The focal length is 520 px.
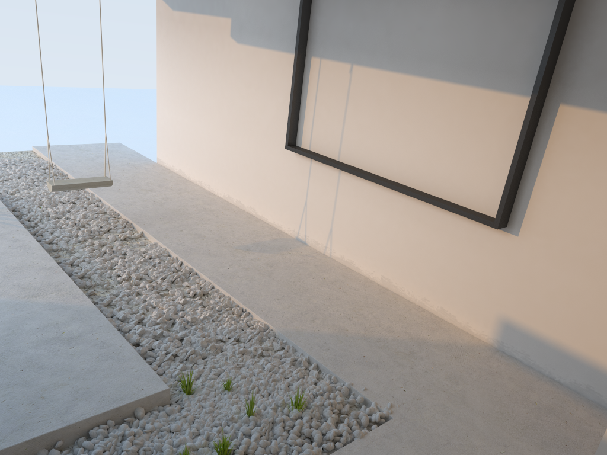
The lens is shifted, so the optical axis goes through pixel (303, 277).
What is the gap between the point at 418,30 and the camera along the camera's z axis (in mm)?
3223

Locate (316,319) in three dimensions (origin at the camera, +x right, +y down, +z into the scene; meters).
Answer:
(0.08, 0.27, 3.34)

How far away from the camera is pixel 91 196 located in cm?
492

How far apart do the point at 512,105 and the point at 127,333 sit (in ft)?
8.12

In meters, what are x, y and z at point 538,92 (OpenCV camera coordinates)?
(1.20, -0.95, 2.68)

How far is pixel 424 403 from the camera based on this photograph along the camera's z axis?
270 cm

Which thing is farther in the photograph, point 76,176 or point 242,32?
point 76,176

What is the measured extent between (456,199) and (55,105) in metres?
11.9

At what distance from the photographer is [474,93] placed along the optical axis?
119 inches

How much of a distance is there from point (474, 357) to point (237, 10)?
11.5ft

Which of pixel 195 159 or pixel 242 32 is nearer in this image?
pixel 242 32

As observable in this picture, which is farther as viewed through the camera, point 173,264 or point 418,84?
point 173,264

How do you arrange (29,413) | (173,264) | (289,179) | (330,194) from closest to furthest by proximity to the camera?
(29,413) < (173,264) < (330,194) < (289,179)

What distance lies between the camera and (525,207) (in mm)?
2960

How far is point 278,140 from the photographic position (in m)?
4.48

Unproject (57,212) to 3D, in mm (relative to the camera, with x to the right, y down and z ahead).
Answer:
(-2126, -557, 4517)

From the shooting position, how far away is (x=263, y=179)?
187 inches

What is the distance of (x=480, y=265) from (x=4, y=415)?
2662 millimetres

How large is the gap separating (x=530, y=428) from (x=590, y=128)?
1.54 metres

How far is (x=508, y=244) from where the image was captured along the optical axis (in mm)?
3082

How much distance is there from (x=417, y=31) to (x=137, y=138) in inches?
323

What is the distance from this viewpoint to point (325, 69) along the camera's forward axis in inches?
152

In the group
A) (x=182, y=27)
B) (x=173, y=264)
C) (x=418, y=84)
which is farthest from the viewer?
(x=182, y=27)
